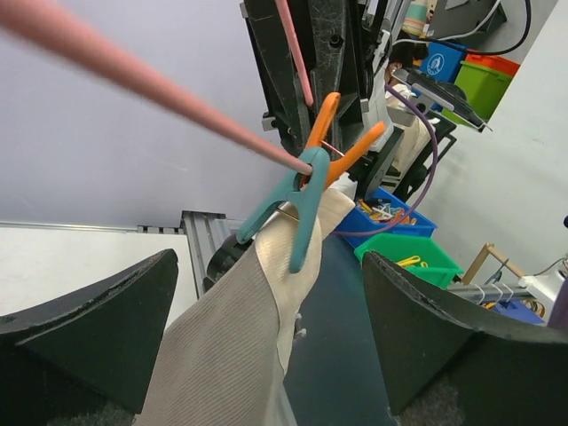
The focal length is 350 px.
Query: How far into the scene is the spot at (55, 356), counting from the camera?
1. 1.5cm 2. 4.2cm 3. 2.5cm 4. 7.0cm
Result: 4
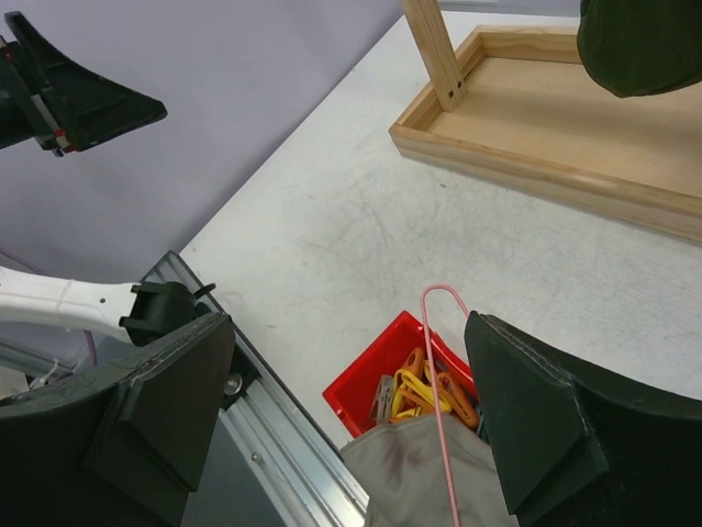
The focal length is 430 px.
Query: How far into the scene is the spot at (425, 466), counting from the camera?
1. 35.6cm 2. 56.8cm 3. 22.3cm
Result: 1
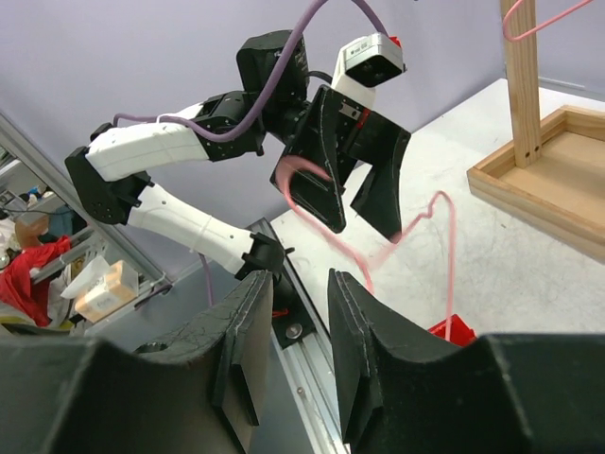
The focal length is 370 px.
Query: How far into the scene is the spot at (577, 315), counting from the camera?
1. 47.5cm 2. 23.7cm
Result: 1
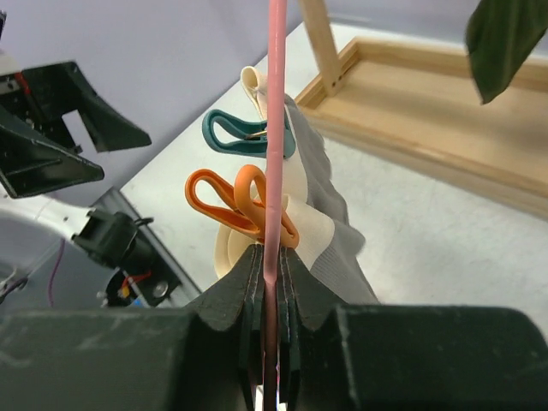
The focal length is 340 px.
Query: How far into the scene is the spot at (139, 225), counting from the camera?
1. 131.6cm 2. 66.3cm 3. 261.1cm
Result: 2
